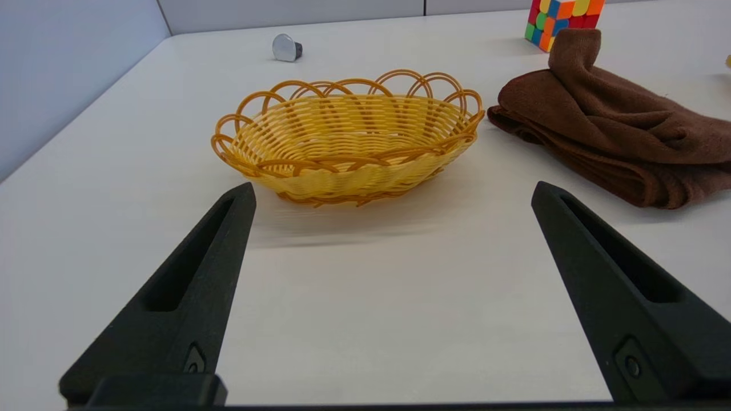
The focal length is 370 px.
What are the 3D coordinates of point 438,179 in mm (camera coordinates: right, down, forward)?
(51, -23, 278)

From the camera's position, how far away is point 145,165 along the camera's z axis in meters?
0.317

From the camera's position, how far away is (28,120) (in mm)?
349

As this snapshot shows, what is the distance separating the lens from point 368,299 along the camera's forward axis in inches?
8.02

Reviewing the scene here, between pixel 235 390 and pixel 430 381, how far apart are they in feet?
0.298

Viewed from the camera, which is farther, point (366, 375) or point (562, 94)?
point (562, 94)

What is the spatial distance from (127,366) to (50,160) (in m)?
0.374

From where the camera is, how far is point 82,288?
22.1 cm

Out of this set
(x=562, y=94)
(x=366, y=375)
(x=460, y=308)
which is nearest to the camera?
(x=366, y=375)

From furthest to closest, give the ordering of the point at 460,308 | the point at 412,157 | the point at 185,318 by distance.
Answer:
the point at 412,157 → the point at 460,308 → the point at 185,318

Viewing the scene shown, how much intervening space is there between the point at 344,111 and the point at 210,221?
0.217 m

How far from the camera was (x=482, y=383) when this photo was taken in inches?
6.56

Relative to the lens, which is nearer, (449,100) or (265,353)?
(265,353)

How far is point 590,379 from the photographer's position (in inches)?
6.49

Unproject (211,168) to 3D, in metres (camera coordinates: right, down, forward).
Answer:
(-0.133, -0.035, 0.306)

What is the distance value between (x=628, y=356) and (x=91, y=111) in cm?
50.9

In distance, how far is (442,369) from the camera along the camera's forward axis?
173 mm

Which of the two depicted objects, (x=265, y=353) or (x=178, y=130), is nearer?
(x=265, y=353)

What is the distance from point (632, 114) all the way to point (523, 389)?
0.639 ft

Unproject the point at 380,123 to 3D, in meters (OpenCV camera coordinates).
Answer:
(0.007, -0.071, 0.300)

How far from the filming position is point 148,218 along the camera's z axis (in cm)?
26.5

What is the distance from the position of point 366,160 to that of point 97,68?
0.416 metres

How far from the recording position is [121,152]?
13.14 inches
